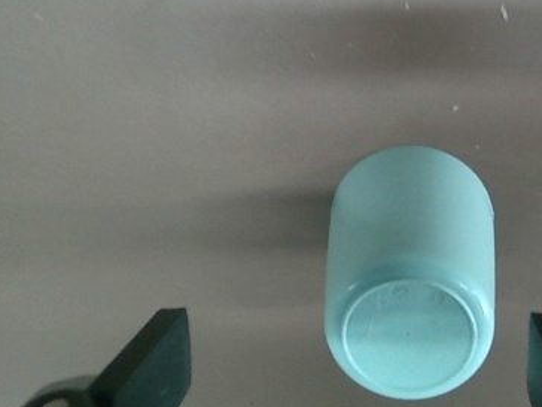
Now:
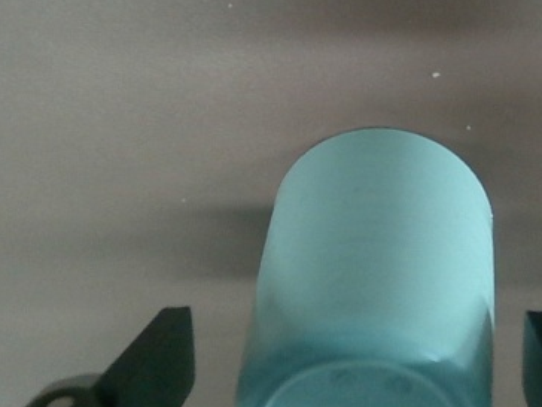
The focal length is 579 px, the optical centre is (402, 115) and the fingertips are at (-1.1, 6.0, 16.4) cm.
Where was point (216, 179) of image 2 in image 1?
[291, 180]
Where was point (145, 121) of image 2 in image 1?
[242, 135]
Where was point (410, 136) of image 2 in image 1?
[435, 153]
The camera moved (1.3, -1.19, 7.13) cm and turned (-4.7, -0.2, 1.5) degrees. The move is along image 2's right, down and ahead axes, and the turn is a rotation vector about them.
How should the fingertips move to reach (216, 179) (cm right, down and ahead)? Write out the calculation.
In image 1: (291, 180)
Lens distortion: small
Without the rotation = (291, 180) rotated by (4.7, 0.2, -1.5) degrees = (295, 135)
Parallax in x = 295 - 216 = 79 px
Pixels from centre = 295 - 402 = -107 px
Depth = (focal length × move right - pixels from centre × move ahead) / parallax = (579 × 1.3 - (-107) × 7.13) / 79 = (752.7 - (-762.91)) / 79 = 1515.61 / 79 = 19.2 cm
Right of the camera = (x - centre x) × depth / focal length = (216 - 402) × 19.2 / 579 = -6.2 cm
Down from the camera = (y - centre y) × depth / focal length = (179 - 115) × 19.2 / 579 = 2.1 cm
From the fingertips = (right, down, depth) - fingertips = (-6.2, 2.1, 19.2) - (-1.1, 6.0, 16.4) = (-5.1, -3.9, 2.8) cm
Between the fingers? no
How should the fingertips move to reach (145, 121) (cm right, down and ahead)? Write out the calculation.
In image 1: (242, 135)
Lens distortion: small
Without the rotation = (242, 135) rotated by (4.7, 0.2, -1.5) degrees = (244, 92)
Parallax in x = 244 - 145 = 99 px
Pixels from centre = 244 - 402 = -158 px
Depth = (focal length × move right - pixels from centre × move ahead) / parallax = (579 × 1.3 - (-158) × 7.13) / 99 = (752.7 - (-1126.54)) / 99 = 1879.24 / 99 = 19.0 cm
Right of the camera = (x - centre x) × depth / focal length = (145 - 402) × 19.0 / 579 = -8.4 cm
Down from the camera = (y - centre y) × depth / focal length = (121 - 115) × 19.0 / 579 = 0.2 cm
From the fingertips = (right, down, depth) - fingertips = (-8.4, 0.2, 19.0) - (-1.1, 6.0, 16.4) = (-7.3, -5.8, 2.6) cm
Between the fingers? no
